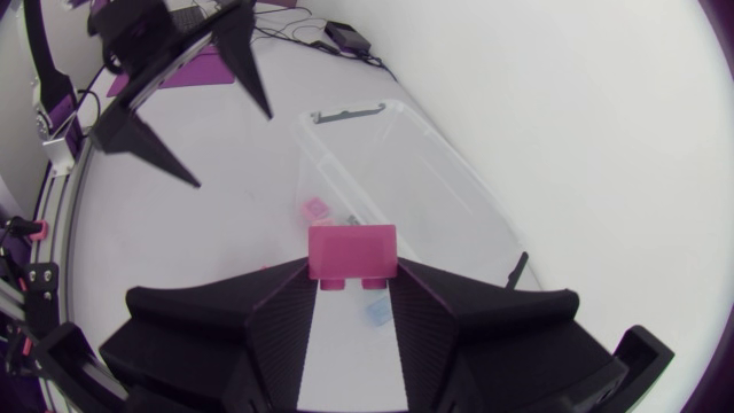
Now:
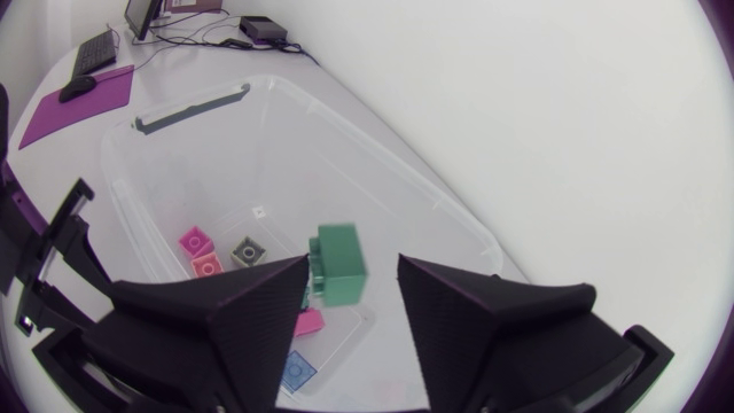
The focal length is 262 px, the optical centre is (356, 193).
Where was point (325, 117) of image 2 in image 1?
[434, 141]
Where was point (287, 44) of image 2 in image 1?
[370, 56]
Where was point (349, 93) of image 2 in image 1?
[422, 112]
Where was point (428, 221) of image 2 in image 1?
[489, 218]
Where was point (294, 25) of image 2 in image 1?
[375, 38]
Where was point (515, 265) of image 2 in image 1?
[534, 277]
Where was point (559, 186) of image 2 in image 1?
[577, 218]
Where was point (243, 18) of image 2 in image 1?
[329, 23]
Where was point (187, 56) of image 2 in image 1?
[282, 50]
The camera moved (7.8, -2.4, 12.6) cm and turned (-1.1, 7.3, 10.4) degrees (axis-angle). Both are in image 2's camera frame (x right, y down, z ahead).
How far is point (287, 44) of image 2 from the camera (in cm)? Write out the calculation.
Match in image 1: (370, 56)
Lens distortion: too large to triangulate
Estimated depth ≈ 77.6 cm
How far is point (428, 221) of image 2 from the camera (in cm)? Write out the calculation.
Match in image 1: (489, 218)
Lens distortion: too large to triangulate
Estimated depth ≈ 20.6 cm
